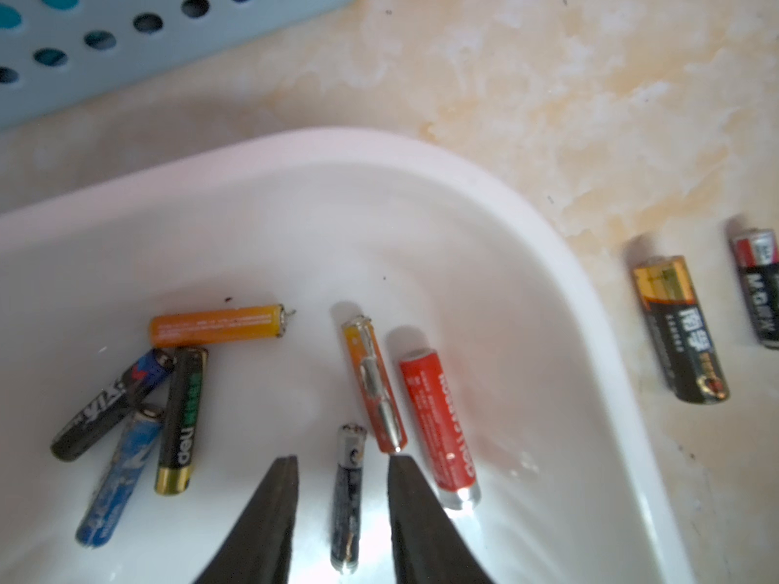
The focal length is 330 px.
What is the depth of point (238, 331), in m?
0.110
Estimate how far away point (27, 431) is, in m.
0.114
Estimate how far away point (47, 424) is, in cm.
11.5
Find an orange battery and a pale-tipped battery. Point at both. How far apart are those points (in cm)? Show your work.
Orange battery: pixel (259, 321), depth ≈ 10.9 cm
Pale-tipped battery: pixel (175, 463), depth ≈ 10.6 cm
Difference across the image ≈ 5.0 cm
Depth difference = 10.9 - 10.6 = 0.3 cm
Straight-line distance = sqrt(difference across the image^2 + depth difference^2) = sqrt(5.0^2 + 0.3^2) = 5.0 cm
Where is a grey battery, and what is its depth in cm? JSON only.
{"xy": [350, 439], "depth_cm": 11.4}
